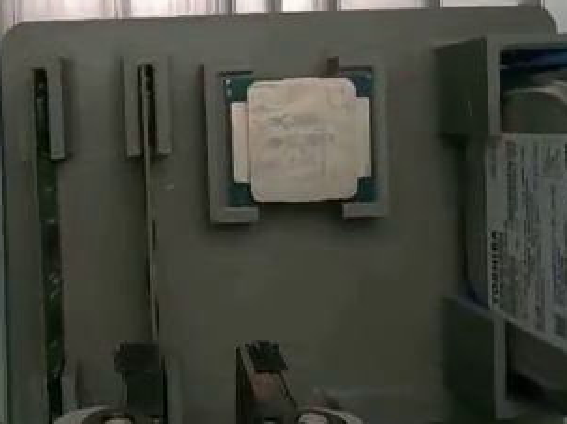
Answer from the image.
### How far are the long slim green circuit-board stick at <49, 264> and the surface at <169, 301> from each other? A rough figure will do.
About 46 mm apart.

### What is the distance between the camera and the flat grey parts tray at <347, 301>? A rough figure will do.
Maybe 285 mm.

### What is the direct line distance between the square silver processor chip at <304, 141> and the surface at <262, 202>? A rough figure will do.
Around 29 mm.

